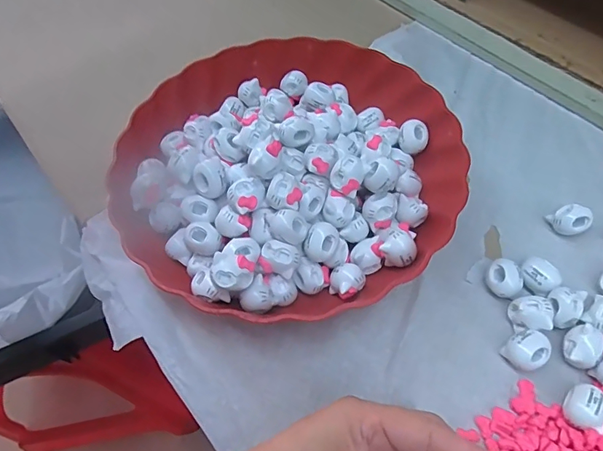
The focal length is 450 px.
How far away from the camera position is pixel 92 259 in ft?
1.07

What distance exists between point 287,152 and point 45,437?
871 mm

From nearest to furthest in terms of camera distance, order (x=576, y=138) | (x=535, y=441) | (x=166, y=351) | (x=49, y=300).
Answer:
1. (x=535, y=441)
2. (x=166, y=351)
3. (x=576, y=138)
4. (x=49, y=300)

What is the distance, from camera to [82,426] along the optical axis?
0.87 meters

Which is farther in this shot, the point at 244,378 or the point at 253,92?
the point at 253,92

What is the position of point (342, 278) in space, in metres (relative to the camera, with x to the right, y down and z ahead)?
(0.026, 0.034, 0.288)

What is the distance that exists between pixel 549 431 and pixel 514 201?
0.16m

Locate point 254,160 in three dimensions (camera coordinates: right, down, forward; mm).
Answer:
(-30, -41, 286)

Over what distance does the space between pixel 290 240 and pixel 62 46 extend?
0.35m

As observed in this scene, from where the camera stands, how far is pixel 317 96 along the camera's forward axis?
1.203 feet

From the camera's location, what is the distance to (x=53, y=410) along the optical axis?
100.3cm

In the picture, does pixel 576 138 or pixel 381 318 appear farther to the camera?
pixel 576 138

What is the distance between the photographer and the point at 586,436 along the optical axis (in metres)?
0.24

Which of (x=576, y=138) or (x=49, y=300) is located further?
(x=49, y=300)

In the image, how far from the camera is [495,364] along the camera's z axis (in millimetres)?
280

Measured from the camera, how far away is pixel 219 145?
31.6cm

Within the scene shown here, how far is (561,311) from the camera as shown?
277 mm

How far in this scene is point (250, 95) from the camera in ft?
1.25

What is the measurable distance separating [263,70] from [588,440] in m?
0.35

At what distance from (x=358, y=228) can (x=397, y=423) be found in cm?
13.5

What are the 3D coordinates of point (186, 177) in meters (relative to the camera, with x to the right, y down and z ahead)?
(-0.078, -0.033, 0.305)

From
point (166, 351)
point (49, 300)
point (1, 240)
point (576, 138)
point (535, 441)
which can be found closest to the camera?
point (535, 441)

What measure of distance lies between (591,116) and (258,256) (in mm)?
301
